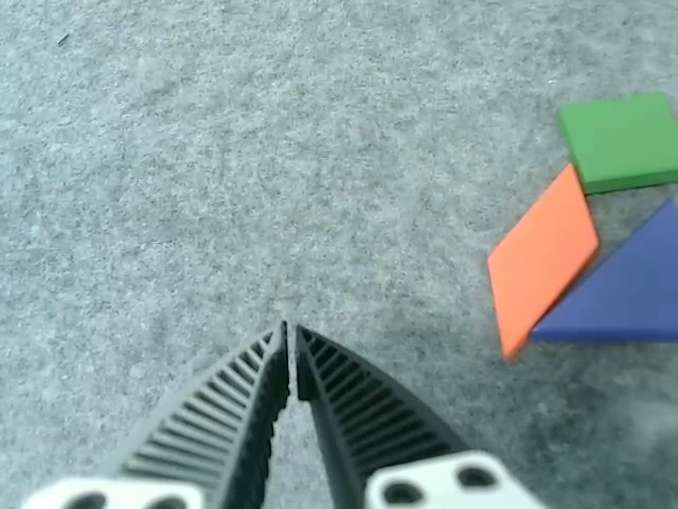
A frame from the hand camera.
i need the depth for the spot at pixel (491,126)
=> Approximately 8.2 inches.
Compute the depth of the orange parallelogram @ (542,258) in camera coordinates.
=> Approximately 6.8 inches.
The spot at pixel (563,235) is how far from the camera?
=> Approximately 6.7 inches.
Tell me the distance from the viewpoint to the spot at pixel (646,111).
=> Approximately 7.7 inches.
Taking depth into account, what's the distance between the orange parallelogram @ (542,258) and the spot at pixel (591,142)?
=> Approximately 2.3 inches.
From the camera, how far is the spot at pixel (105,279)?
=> Approximately 8.3 inches.
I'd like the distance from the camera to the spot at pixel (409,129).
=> Approximately 8.5 inches.
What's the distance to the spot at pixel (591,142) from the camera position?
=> Approximately 7.6 inches.
